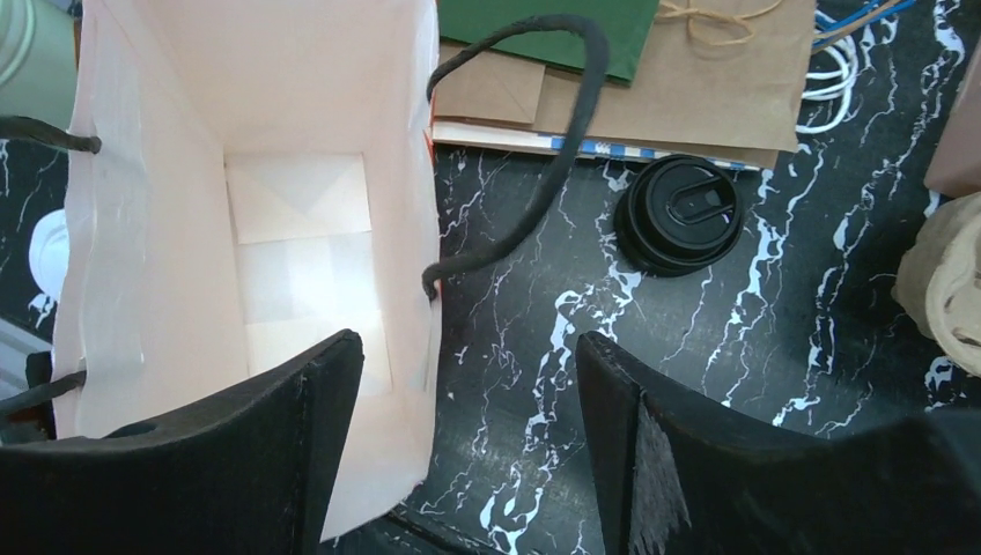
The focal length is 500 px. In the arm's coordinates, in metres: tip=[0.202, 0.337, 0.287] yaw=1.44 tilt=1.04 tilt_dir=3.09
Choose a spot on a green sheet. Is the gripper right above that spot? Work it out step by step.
Green sheet: pixel (543, 46)
Where the gripper would land: (524, 354)
Error right in the picture ≈ 0.023 m
Error up in the picture ≈ 0.237 m
Picture right, in the arm's axes = (cos(yaw), sin(yaw)) = (cos(1.44), sin(1.44)) = (0.130, 0.991)
Picture up, in the arm's axes = (-sin(yaw), cos(yaw)) = (-0.991, 0.130)
Move = error right * picture right + error up * picture up = 0.023 * (0.130, 0.991) + 0.237 * (-0.991, 0.130) = (-0.232, 0.054) m
Goal = tip + move = (0.202, 0.337) + (-0.232, 0.054) = (-0.030, 0.391) m
Length of the move = sqrt((-0.232)^2 + 0.054^2) = 0.238 m
Lined up (within 0.02 m)? 0.238 >= 0.02, so no
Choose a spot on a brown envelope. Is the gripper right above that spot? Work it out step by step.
Brown envelope: pixel (492, 89)
Where the gripper would land: (524, 354)
Error right in the picture ≈ -0.018 m
Error up in the picture ≈ 0.209 m
Picture right, in the arm's axes = (cos(yaw), sin(yaw)) = (cos(1.44), sin(1.44)) = (0.130, 0.991)
Picture up, in the arm's axes = (-sin(yaw), cos(yaw)) = (-0.991, 0.130)
Move = error right * picture right + error up * picture up = -0.018 * (0.130, 0.991) + 0.209 * (-0.991, 0.130) = (-0.209, 0.009) m
Goal = tip + move = (0.202, 0.337) + (-0.209, 0.009) = (-0.007, 0.346) m
Length of the move = sqrt((-0.209)^2 + 0.009^2) = 0.209 m
Lined up (within 0.02 m)? 0.209 >= 0.02, so no
